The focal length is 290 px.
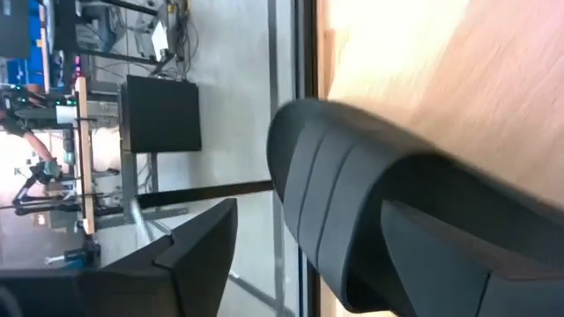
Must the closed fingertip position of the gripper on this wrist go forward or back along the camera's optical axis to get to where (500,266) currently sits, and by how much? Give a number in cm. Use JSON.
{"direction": "back", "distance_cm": 5.0}

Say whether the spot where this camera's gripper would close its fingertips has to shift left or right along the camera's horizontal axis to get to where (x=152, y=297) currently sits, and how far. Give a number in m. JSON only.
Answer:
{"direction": "left", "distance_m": 0.034}

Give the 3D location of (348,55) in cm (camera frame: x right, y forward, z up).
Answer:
(4.8, 21.3, 7.9)

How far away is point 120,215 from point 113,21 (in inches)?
82.74

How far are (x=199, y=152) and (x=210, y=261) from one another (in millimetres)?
2634

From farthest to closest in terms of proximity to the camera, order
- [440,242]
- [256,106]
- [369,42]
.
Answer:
1. [256,106]
2. [369,42]
3. [440,242]

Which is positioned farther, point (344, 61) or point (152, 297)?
point (344, 61)

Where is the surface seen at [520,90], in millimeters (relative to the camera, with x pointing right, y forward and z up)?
(114, 137, 35)

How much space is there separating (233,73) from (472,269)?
219.5cm

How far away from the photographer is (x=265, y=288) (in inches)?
75.37

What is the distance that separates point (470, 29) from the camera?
0.152m

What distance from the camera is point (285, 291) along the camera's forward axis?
175.4 cm

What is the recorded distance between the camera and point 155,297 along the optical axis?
0.052 m

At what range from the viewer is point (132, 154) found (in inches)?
88.53

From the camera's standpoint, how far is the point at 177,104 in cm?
242.8

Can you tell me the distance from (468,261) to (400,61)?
5.95 inches

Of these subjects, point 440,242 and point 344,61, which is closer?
point 440,242

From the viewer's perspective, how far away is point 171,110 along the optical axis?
7.848 ft

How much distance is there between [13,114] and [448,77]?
3099 millimetres

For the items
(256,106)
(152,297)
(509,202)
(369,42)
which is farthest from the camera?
(256,106)

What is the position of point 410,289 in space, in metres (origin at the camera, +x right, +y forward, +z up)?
(0.038, 0.087, -0.039)

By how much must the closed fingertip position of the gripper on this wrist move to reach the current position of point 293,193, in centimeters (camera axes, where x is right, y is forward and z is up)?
(-0.4, 6.5, 0.0)

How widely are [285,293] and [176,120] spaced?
5.347 ft

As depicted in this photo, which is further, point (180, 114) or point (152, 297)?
point (180, 114)

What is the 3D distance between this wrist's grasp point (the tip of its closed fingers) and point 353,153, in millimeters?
43

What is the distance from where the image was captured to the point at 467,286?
0.064m

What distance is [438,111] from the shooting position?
166 millimetres
